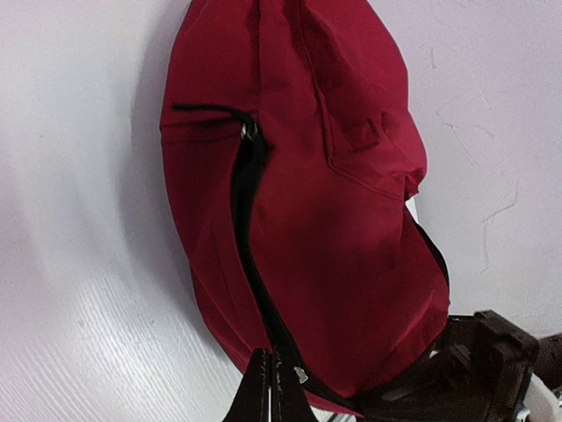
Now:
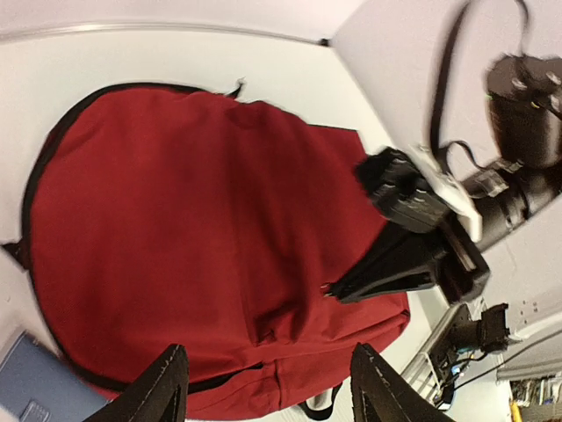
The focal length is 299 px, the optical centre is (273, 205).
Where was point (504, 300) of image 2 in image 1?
[466, 294]
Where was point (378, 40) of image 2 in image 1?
out of view
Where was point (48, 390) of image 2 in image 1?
out of view
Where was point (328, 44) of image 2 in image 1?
out of view
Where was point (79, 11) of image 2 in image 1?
out of view
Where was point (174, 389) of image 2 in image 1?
on the gripper
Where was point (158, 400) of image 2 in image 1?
on the gripper
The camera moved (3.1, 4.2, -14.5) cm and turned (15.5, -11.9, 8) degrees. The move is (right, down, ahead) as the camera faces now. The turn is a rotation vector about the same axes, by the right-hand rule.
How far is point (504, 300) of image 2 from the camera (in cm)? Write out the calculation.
Match in image 1: (466, 294)
Lens distortion: too large to triangulate
Depth ≈ 55.6 cm
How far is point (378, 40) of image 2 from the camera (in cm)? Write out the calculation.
Match in image 1: out of view, so can't triangulate
Depth ≈ 65.5 cm
